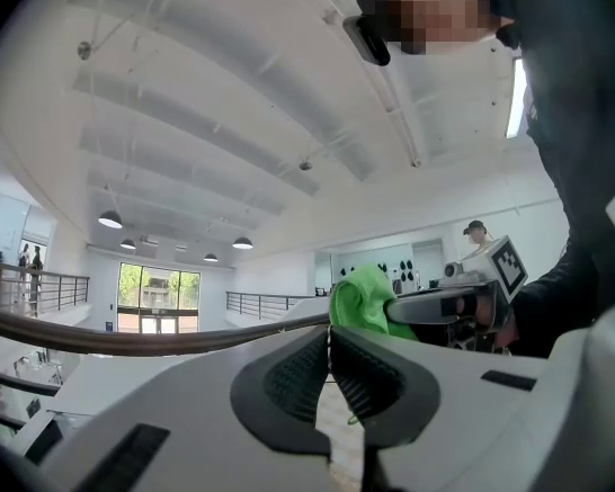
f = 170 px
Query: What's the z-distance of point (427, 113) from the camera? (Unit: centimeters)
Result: 173.0 cm.
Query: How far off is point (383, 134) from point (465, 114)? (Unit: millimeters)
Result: 1373 mm.
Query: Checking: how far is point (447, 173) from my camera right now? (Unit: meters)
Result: 2.352 m.
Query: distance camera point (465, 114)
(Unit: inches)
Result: 59.5 in.
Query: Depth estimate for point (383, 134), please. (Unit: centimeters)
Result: 234.9 cm.
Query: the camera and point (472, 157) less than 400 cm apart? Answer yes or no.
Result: Yes.
